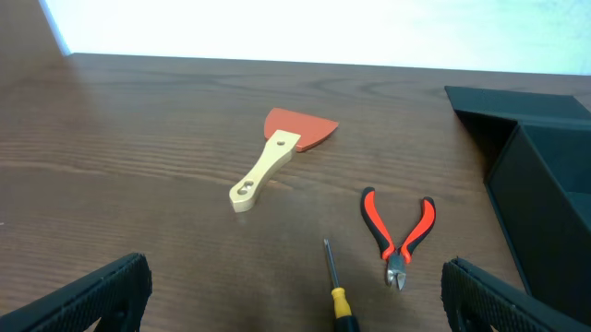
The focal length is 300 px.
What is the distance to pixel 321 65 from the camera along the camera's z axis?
1.905 feet

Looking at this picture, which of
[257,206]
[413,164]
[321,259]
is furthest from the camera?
[413,164]

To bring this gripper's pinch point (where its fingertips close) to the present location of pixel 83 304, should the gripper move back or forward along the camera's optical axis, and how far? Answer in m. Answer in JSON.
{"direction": "back", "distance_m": 0.028}

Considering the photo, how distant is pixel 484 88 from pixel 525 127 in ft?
0.877

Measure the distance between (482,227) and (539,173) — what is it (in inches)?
2.83

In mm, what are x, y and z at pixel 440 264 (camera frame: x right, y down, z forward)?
(124, 85, 259)

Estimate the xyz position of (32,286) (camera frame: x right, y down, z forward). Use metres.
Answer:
(-0.218, 0.099, 0.245)

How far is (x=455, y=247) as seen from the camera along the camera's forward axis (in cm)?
27.2

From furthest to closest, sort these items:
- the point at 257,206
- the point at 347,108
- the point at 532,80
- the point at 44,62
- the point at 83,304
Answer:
the point at 44,62 → the point at 532,80 → the point at 347,108 → the point at 257,206 → the point at 83,304

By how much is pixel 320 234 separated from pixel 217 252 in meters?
0.096

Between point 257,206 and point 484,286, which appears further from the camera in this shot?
point 257,206

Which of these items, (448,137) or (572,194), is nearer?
(572,194)

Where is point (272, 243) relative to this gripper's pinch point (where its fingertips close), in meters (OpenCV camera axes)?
(-0.021, 0.037, 0.181)

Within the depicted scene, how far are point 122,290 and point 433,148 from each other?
38.1 cm

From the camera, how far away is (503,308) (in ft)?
0.223

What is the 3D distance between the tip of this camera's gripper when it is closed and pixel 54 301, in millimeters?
60

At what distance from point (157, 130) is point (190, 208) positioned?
0.168 meters

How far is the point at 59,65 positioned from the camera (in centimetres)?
59.6

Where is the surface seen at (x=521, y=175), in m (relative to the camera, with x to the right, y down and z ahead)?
(0.204, 0.008, 0.270)

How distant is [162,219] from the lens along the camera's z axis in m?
0.298

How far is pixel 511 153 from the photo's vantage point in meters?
0.290

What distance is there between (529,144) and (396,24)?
35.9cm

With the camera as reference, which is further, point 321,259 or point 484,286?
point 321,259

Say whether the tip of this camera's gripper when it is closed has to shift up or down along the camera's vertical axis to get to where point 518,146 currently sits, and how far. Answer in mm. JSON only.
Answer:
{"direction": "up", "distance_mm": 53}

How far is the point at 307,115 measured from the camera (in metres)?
0.413

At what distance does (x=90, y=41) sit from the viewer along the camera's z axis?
0.631 metres

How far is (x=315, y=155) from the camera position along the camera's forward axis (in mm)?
372
